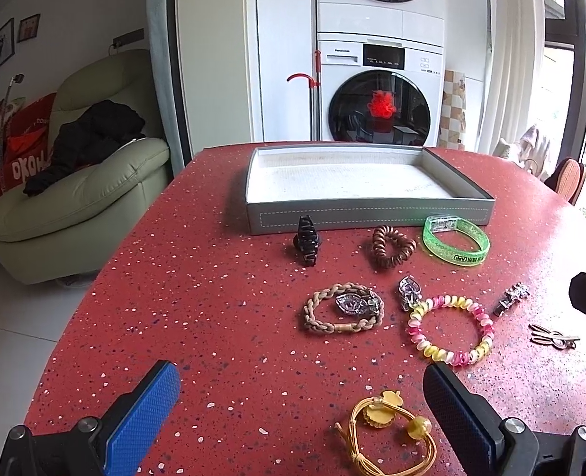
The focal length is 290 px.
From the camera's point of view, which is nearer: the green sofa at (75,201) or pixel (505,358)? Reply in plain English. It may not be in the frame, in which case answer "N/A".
That would be pixel (505,358).
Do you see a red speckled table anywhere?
Yes
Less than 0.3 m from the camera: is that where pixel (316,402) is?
Yes
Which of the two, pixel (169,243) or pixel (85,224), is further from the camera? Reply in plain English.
The more distant is pixel (85,224).
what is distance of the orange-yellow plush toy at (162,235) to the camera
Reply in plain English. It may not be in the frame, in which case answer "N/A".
N/A
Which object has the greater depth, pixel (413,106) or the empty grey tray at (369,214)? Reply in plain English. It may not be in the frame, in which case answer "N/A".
Pixel (413,106).
